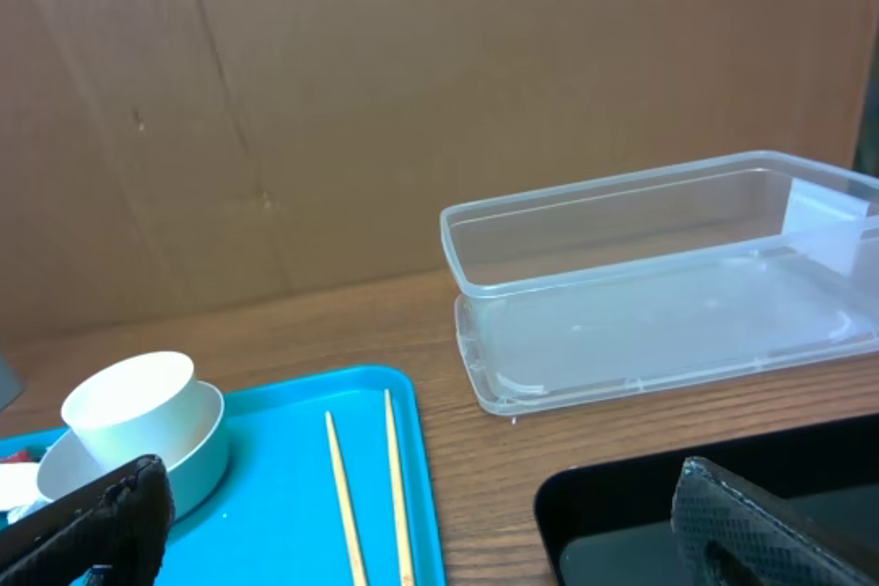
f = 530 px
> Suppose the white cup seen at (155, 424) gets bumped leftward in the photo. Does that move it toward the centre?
No.
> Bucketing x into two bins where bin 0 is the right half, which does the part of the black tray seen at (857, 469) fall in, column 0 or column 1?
Column 0.
